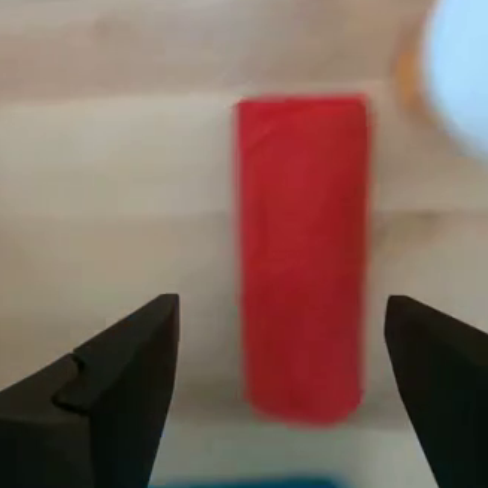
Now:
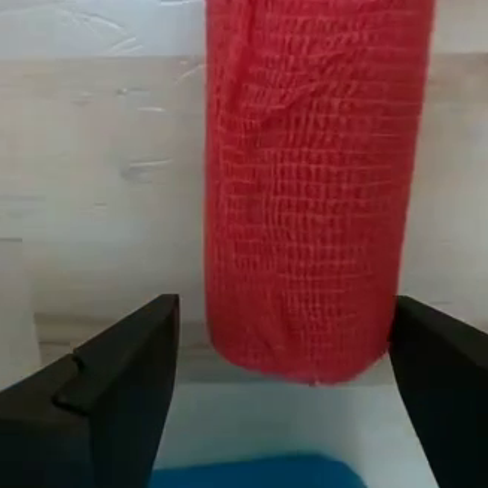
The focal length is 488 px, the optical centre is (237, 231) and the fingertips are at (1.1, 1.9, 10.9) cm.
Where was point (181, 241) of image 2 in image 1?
[225, 329]
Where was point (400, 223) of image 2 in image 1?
[358, 314]
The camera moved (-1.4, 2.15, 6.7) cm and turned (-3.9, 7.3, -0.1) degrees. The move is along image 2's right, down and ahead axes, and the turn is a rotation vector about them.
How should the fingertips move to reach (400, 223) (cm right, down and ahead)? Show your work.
In image 1: (358, 314)
Lens distortion: small
Corrected for the turn = (358, 314) rotated by (3.9, -7.3, 0.1) degrees = (293, 279)
Parallax in x = 293 - 400 = -107 px
Pixels from centre = 293 - 237 = 56 px
Depth = (focal length * move right - pixels from centre * move ahead) / parallax = (488 * (-1.4) - 56 * 6.7) / (-107) = (-683.2 - 375.2) / (-107) = -1058.4 / (-107) = 9.9 cm
Right of the camera = (x - centre x) * depth / focal length = (400 - 237) * 9.9 / 488 = 3.3 cm
Down from the camera = (y - centre y) * depth / focal length = (223 - 231) * 9.9 / 488 = -0.2 cm
Offset = (right, down, depth) - fingertips = (3.3, -0.2, 9.9) - (1.1, 1.9, 10.9) = (2.2, -2.1, -1.0) cm
Between the fingers? no
